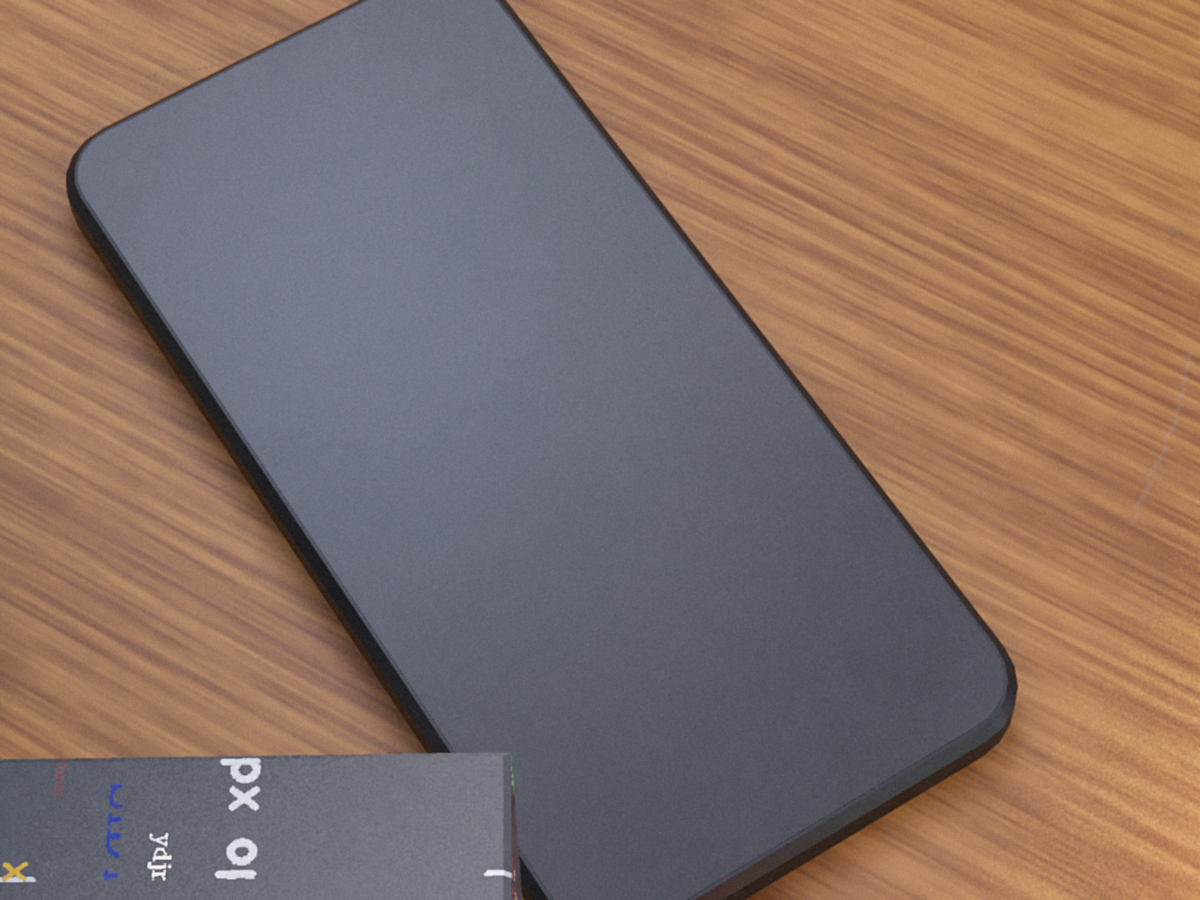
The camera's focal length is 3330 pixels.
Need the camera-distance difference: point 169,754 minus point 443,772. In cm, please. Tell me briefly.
Looks like 10.2 centimeters.

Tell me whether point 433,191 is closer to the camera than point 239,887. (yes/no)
no

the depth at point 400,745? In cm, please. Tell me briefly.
45.4 centimeters or so.

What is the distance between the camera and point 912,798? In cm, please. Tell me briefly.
Maybe 44.8 centimeters.

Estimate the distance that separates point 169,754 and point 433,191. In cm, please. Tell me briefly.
9.4 centimeters

